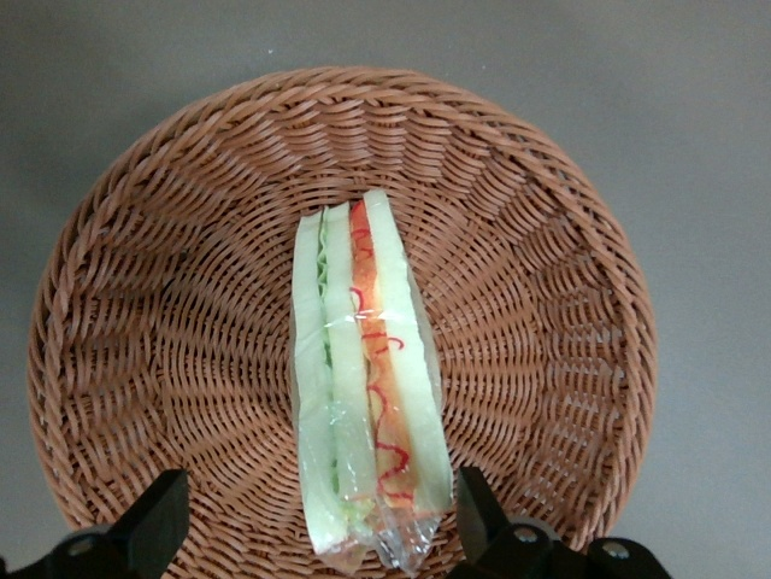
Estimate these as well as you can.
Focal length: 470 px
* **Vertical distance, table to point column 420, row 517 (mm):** 126
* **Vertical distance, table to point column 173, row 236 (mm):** 23
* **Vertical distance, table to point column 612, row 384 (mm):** 51
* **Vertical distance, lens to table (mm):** 267
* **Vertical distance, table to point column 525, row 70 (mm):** 0
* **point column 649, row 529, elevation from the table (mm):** 0
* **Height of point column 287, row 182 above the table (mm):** 16
